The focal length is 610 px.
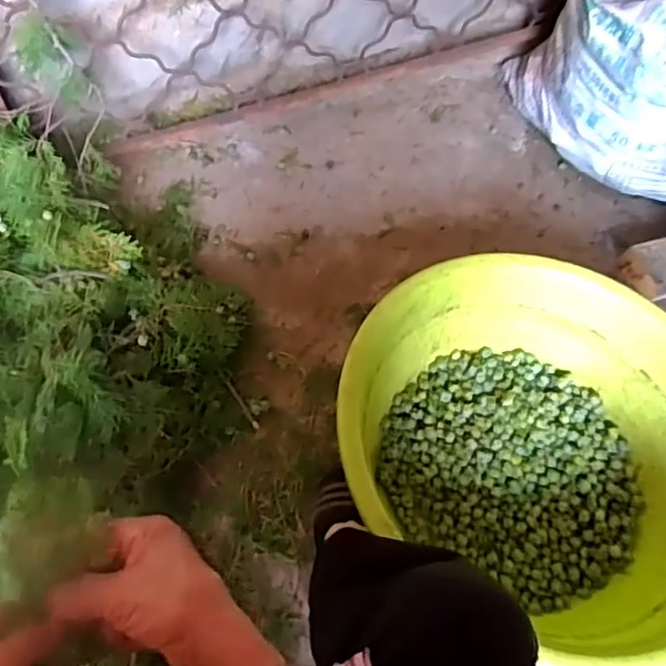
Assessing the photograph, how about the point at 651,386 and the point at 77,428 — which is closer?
the point at 77,428

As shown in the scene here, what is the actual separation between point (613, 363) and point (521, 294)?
154 mm

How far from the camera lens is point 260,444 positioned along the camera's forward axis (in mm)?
858

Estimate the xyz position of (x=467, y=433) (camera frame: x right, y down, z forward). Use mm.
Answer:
(176, 130, 845)

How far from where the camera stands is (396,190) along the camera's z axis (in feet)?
3.596

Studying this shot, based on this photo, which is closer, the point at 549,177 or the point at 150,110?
the point at 150,110

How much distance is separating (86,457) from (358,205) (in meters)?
0.609

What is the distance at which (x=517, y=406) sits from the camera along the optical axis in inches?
34.21

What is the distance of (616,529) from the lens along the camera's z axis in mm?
819

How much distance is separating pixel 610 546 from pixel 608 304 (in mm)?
297

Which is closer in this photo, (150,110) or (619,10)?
(619,10)

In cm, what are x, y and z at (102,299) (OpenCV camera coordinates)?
(-30.8, -4.6, 79.5)

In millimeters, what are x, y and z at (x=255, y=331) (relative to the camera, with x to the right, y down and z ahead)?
(-119, -4, 931)

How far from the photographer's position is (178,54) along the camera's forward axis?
1.014 m

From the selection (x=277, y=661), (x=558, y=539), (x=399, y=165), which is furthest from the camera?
(x=399, y=165)

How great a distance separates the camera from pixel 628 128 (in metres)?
0.940

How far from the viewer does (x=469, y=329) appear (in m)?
0.899

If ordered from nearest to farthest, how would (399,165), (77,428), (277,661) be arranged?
(277,661) < (77,428) < (399,165)

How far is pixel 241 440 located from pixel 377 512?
0.924 feet

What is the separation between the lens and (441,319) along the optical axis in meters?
0.858

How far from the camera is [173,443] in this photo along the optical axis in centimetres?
79.6

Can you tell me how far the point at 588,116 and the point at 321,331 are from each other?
55.1 centimetres

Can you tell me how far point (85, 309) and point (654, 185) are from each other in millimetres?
920
